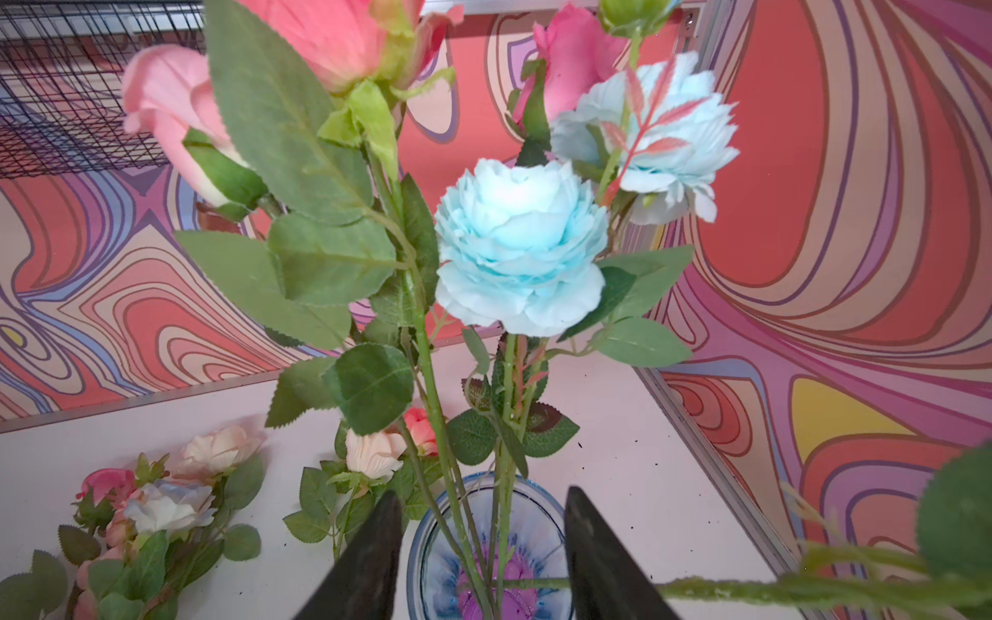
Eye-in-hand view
If the robot picked up the flowers at 518,247, which way would it have to carry it in the image to reach the vase at 424,537, down or up?
(a) up
(b) down
b
Is the gripper opening of 4 in too narrow to fit around the flowers at 518,247?
(a) Yes
(b) No
b
